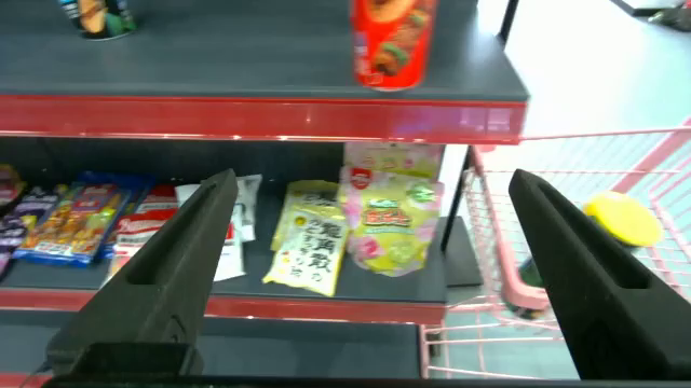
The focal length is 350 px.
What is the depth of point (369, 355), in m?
0.954
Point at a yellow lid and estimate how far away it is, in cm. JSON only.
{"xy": [623, 220], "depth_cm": 36.6}
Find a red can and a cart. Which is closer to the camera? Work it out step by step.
Red can: at (391, 41), depth ≈ 29.4 cm
Cart: at (509, 265), depth ≈ 43.2 cm
Compare the depths: 29.4 < 43.2
Answer: red can
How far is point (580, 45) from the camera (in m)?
2.573
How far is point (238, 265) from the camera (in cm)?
67.3
